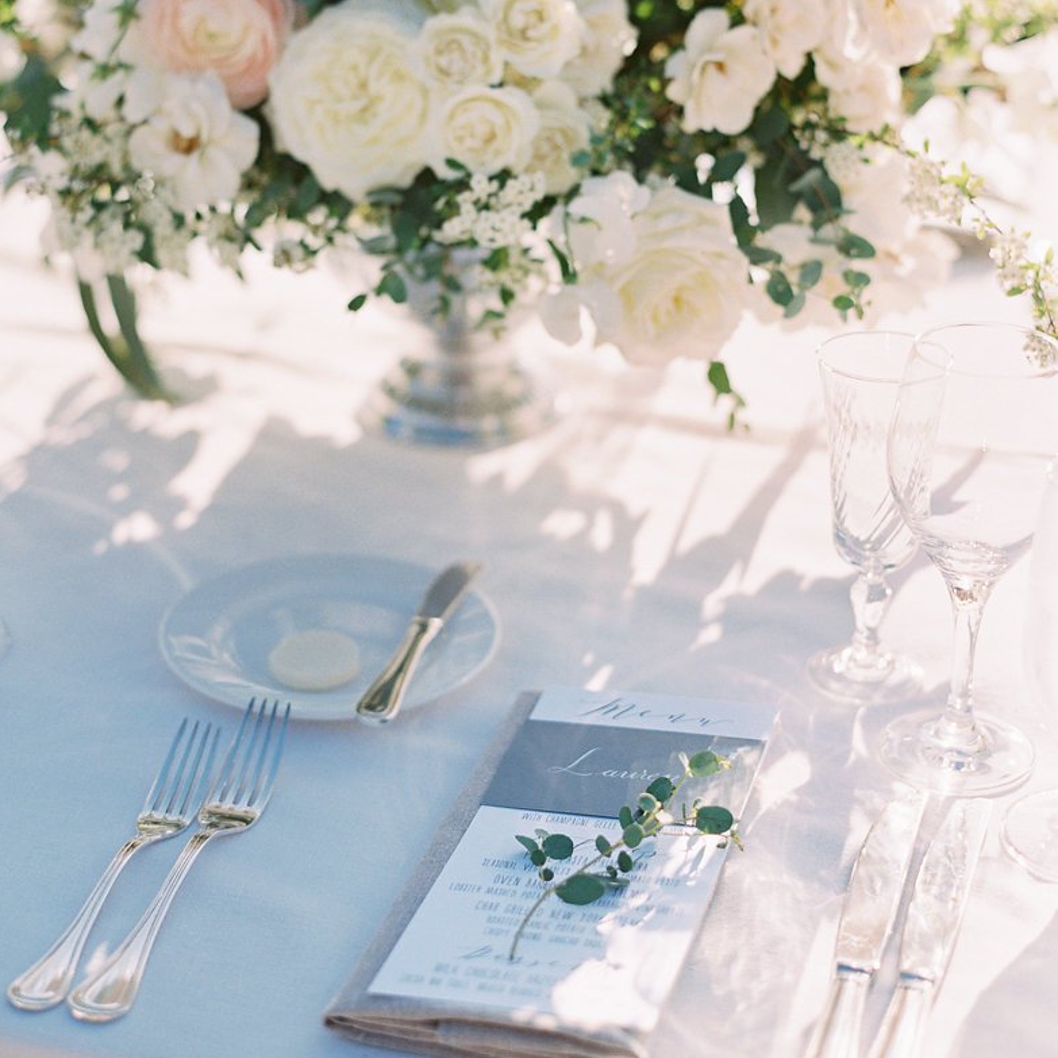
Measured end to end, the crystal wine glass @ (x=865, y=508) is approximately 161 mm.
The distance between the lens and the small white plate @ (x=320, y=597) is 1245 mm.
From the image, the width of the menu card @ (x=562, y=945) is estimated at 105 mm.
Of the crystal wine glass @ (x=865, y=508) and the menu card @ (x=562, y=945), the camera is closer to the menu card.
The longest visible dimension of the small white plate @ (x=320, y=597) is 157 mm.
